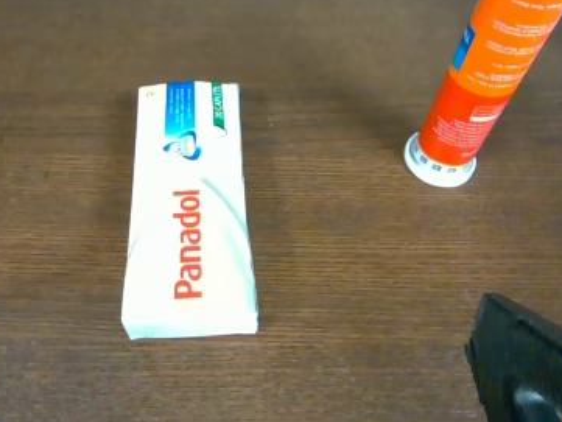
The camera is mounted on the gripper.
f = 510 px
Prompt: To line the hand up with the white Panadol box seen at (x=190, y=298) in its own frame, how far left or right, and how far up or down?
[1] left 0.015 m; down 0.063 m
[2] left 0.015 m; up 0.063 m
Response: [1] left 0.015 m; down 0.063 m

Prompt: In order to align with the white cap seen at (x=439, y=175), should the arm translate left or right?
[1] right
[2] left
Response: [1] right

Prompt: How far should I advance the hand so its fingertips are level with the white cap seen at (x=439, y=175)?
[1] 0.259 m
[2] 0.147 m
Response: [2] 0.147 m

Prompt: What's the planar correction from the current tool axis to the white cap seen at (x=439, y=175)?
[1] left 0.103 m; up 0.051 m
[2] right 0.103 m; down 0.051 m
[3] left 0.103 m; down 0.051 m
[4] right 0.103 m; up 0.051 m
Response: [2] right 0.103 m; down 0.051 m

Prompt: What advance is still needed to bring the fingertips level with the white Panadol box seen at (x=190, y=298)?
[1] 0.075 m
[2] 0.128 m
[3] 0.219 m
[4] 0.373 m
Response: [1] 0.075 m

